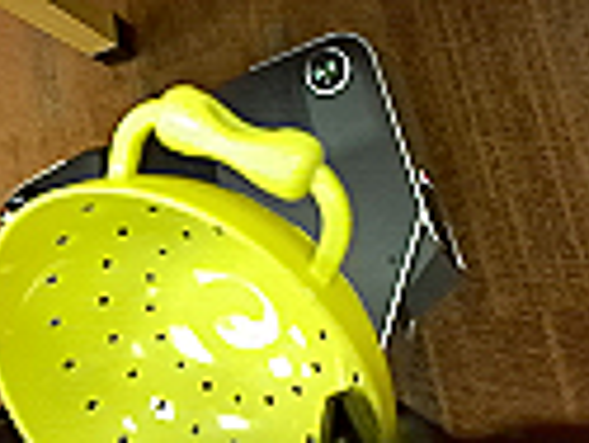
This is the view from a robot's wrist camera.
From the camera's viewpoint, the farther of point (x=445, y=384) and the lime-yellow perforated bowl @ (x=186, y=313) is point (x=445, y=384).
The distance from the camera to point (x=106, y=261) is 148 mm.
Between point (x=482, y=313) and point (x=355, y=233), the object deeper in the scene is point (x=482, y=313).
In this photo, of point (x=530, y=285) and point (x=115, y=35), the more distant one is point (x=115, y=35).
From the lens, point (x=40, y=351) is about 143 mm away.
